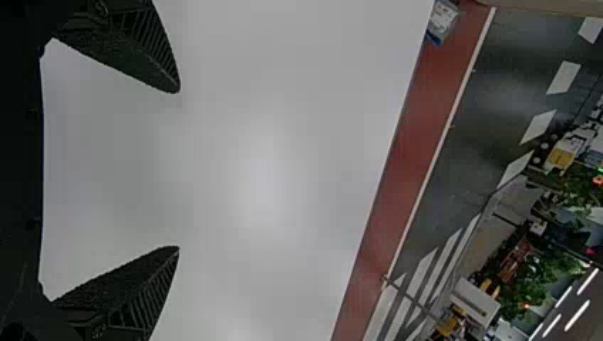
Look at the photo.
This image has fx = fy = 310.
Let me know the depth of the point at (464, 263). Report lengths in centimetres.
660.7cm or so.
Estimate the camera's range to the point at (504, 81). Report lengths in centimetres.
Close to 343.5cm.
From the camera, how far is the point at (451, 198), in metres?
3.965m, roughly.
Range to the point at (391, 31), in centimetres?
Maybe 37.8cm.
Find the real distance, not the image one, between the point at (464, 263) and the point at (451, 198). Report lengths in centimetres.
About 349.9cm apart.
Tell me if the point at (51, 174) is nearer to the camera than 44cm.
yes
